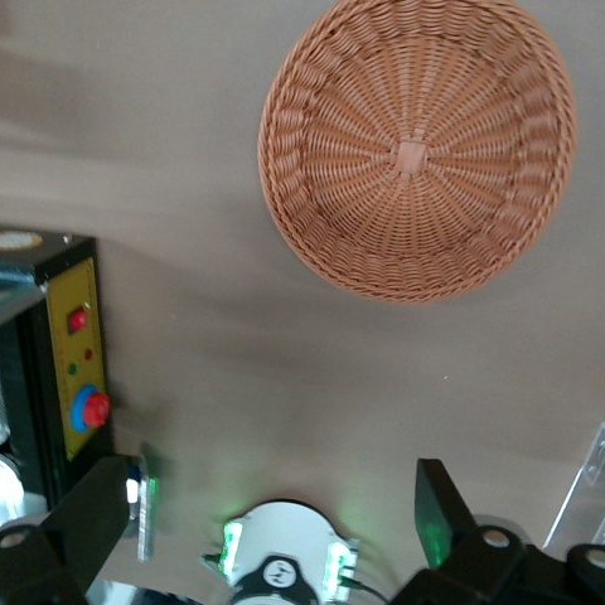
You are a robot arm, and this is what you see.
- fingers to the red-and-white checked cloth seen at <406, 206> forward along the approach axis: Not visible
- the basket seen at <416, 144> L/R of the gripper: Right
